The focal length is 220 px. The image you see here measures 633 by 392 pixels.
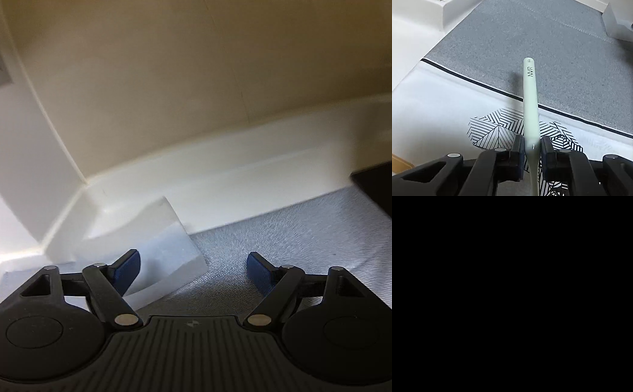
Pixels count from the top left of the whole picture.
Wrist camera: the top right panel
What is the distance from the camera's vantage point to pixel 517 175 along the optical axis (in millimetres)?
102

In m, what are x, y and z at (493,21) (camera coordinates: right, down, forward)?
(-0.033, -0.127, 0.346)

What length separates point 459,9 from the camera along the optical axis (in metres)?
0.337

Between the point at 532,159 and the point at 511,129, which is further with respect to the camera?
the point at 511,129

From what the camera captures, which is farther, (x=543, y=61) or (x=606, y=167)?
(x=543, y=61)

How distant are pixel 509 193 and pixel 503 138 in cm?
5.9

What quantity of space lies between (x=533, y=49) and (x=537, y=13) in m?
0.103

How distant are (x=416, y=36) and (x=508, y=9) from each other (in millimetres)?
171

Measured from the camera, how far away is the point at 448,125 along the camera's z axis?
0.718ft

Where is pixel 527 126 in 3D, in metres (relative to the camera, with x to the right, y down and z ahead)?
(0.011, 0.020, 0.152)

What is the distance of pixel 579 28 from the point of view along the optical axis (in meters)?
0.373

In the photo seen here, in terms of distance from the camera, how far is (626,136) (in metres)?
0.248

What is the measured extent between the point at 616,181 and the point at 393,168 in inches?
7.60

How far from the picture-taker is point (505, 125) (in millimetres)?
232

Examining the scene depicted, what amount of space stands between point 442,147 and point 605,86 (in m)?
0.236

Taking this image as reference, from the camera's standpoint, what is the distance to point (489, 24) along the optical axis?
1.116 ft

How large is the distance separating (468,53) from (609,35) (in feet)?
0.890

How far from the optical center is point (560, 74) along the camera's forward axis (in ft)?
0.973

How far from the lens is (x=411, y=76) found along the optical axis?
0.836 ft

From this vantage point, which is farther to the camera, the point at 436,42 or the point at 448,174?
the point at 436,42

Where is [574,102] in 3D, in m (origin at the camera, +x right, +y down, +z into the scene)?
(0.079, 0.006, 0.268)

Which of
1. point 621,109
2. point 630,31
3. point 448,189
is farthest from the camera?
point 630,31

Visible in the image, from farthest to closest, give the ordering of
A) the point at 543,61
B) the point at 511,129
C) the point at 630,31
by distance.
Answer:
1. the point at 630,31
2. the point at 543,61
3. the point at 511,129
